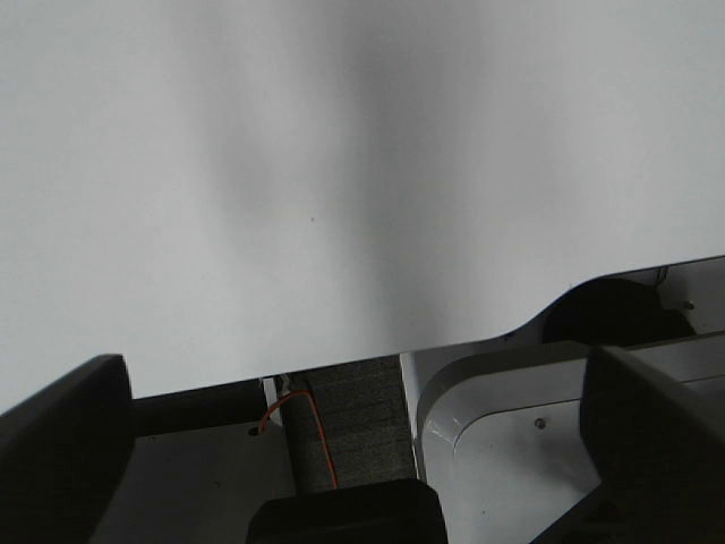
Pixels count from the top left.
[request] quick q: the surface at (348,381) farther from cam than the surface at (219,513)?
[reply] Yes
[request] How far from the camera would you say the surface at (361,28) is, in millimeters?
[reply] 254
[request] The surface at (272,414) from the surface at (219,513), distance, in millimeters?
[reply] 234
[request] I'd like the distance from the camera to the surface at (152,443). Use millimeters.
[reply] 1112
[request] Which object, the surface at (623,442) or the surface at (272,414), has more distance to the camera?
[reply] surface at (272,414)
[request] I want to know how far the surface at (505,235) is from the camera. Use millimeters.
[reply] 281
